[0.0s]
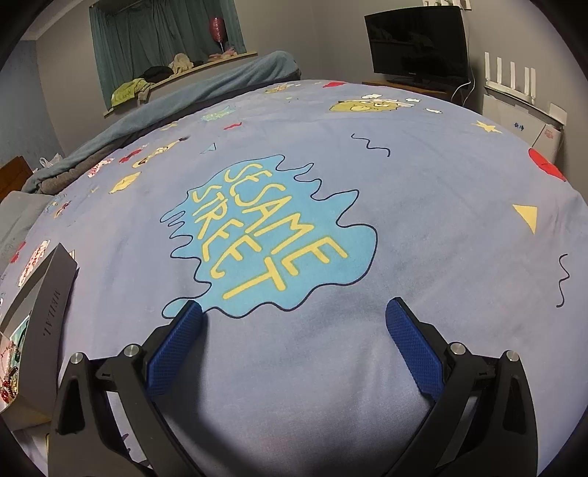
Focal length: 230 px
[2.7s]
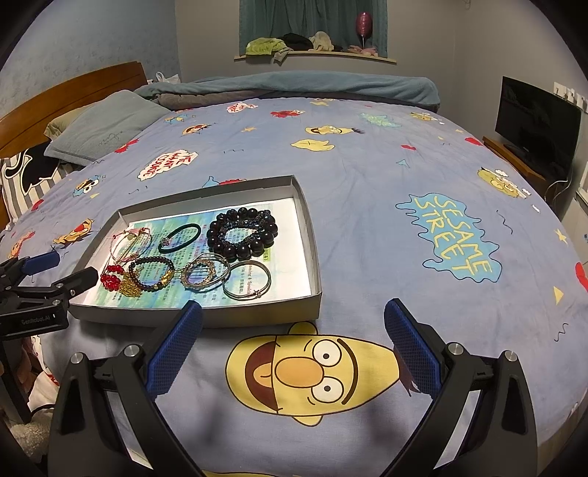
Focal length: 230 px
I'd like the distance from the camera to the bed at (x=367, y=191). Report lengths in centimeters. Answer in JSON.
{"value_cm": 31.5}
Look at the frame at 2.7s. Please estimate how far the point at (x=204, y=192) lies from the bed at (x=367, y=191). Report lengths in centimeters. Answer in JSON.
{"value_cm": 23.6}
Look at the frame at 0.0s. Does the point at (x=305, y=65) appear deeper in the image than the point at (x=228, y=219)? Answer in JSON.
{"value": true}
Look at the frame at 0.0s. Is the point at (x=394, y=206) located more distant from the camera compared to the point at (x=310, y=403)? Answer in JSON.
{"value": true}
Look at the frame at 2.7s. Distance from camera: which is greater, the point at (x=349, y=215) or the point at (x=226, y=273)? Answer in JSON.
{"value": "point at (x=349, y=215)"}
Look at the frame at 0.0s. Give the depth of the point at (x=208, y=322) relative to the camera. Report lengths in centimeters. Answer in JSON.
{"value_cm": 10.4}
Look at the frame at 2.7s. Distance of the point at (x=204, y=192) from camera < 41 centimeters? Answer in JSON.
{"value": true}
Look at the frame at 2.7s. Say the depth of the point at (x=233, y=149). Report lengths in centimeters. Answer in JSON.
{"value_cm": 49.7}
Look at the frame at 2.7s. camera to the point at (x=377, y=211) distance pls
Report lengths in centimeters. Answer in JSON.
{"value_cm": 27.8}
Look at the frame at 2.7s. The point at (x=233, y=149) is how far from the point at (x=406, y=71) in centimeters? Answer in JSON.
{"value_cm": 226.8}
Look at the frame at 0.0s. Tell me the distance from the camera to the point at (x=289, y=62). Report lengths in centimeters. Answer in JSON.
{"value_cm": 86.4}
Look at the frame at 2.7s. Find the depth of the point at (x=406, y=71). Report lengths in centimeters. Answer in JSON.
{"value_cm": 158.5}
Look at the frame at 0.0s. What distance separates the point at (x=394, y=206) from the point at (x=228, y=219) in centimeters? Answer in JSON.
{"value_cm": 11.4}
